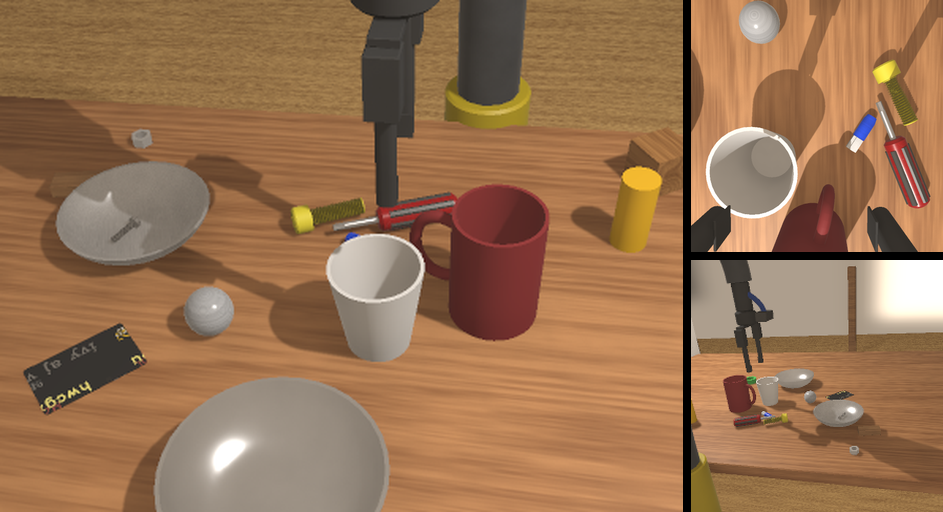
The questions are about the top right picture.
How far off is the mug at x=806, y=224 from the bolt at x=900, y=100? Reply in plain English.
About 15.0 cm.

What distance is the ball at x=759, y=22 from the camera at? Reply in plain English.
Estimated at 23.4 cm.

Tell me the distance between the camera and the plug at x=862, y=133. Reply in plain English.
Its depth is about 26.1 cm.

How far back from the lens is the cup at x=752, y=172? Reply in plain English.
It's about 26.5 cm away.

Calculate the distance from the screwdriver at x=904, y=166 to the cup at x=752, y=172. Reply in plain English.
I get 15.6 cm.

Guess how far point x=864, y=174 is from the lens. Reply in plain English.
Looks like 27.5 cm.

